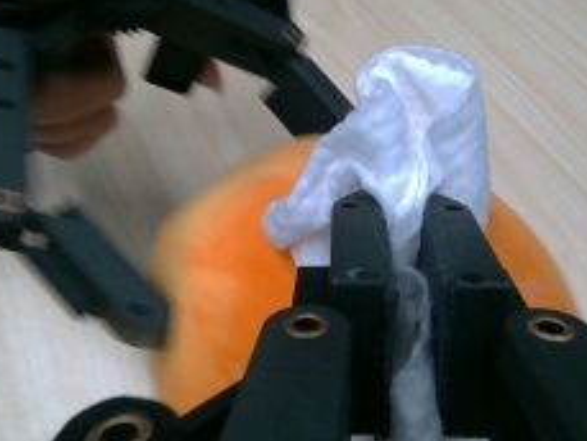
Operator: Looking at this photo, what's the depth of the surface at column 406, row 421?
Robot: 8.1 centimeters
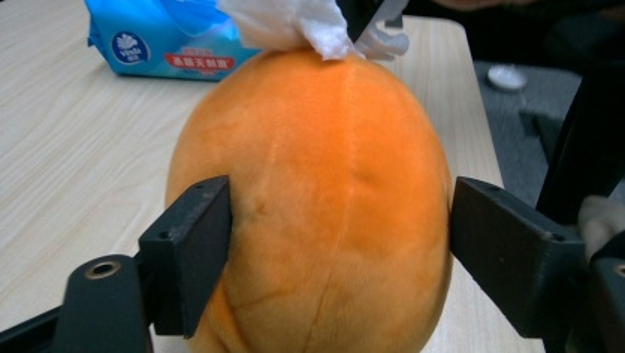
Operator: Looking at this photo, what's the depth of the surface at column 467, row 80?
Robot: 31.0 centimeters
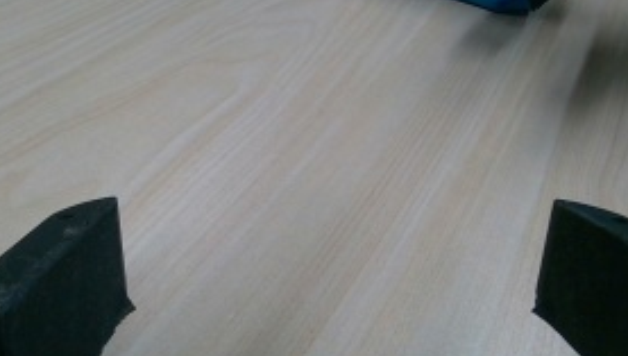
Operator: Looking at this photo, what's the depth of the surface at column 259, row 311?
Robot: 13.9 centimeters
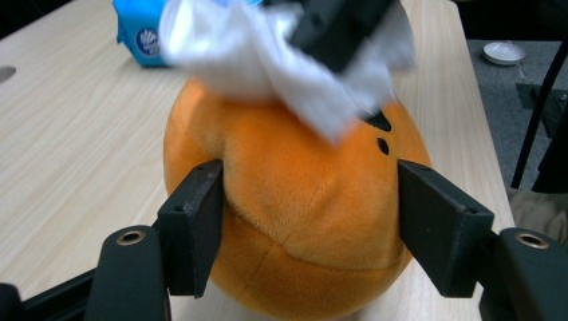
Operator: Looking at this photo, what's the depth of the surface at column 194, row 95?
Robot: 9.0 centimeters
